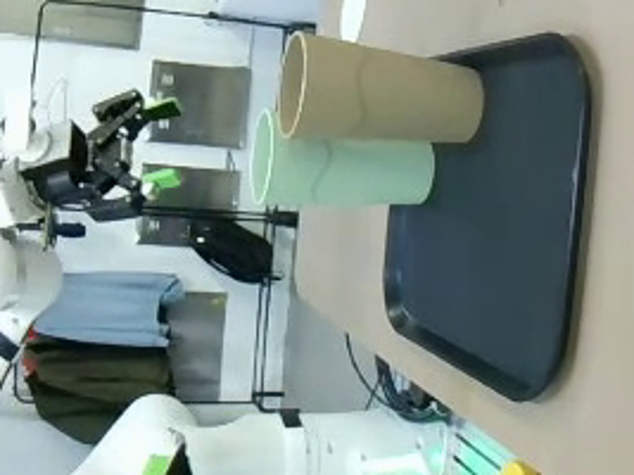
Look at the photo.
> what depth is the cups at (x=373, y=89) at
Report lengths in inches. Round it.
~26 inches
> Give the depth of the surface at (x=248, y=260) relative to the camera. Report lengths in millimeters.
~4382 millimeters
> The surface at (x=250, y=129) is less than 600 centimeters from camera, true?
Yes
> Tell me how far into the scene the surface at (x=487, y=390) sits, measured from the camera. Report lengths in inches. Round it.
~26 inches
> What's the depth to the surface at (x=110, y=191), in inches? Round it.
~36 inches
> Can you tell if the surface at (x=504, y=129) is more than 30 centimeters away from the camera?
Yes
